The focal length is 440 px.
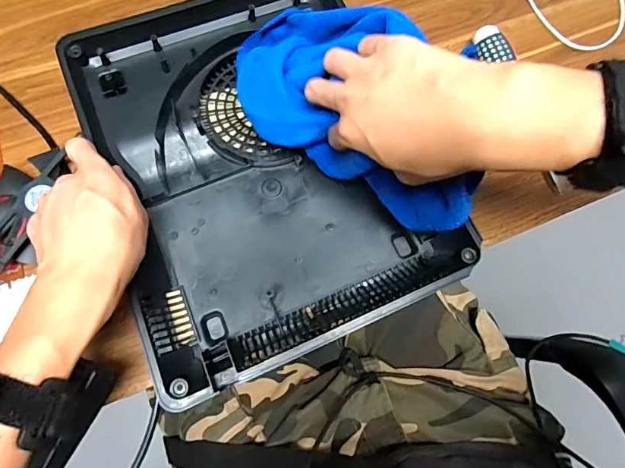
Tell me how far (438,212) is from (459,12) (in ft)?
0.992

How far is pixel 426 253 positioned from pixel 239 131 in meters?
0.208

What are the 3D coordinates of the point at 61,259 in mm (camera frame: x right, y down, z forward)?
(-162, 15, 286)

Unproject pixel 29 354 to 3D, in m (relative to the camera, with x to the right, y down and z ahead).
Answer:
(-0.155, 0.065, 0.249)

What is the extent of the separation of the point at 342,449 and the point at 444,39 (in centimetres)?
49.1

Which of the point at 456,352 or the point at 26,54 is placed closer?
the point at 26,54

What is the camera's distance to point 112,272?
0.291 metres

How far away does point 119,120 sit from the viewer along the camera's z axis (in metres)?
0.404

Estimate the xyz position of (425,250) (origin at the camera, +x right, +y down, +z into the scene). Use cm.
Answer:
(10.1, 1.3, 40.2)

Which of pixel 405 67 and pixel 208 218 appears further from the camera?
pixel 208 218

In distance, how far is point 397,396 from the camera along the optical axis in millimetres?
550

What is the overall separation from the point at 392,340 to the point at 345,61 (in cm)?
39.2

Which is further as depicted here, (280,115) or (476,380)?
(476,380)

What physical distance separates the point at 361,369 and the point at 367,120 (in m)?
0.367

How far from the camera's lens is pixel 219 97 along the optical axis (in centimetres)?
42.8

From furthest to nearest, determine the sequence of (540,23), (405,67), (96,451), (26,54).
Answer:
(96,451) > (540,23) > (26,54) > (405,67)

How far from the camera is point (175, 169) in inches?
15.97

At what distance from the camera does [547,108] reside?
8.60 inches

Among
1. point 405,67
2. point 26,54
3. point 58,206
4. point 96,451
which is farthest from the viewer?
point 96,451

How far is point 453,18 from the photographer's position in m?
0.502

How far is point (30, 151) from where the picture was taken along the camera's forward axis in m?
0.420

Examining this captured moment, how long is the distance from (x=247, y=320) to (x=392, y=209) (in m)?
0.152

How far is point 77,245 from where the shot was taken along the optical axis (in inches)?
11.47
